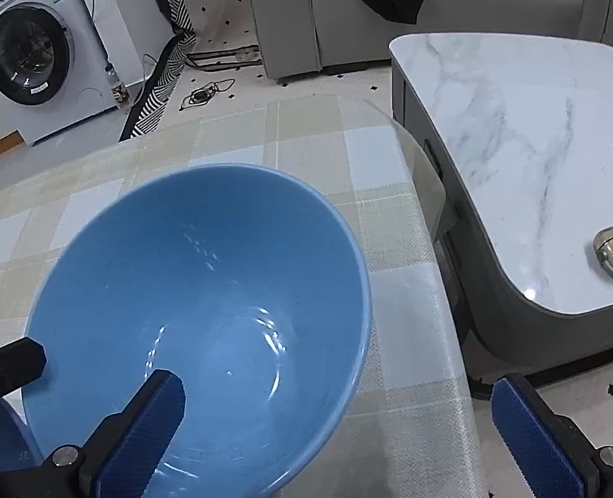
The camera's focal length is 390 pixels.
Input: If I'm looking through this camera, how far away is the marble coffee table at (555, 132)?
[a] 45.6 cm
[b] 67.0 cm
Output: [a] 45.6 cm
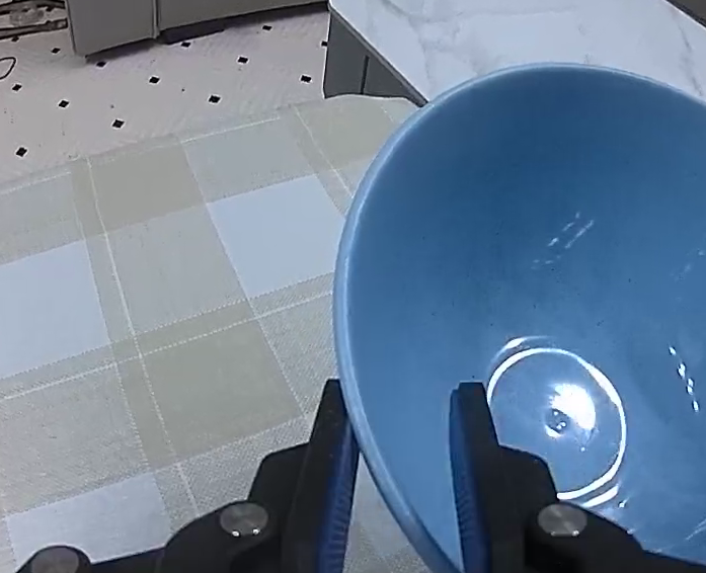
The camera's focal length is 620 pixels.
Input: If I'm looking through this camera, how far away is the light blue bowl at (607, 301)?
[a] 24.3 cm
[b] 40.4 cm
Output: [a] 24.3 cm
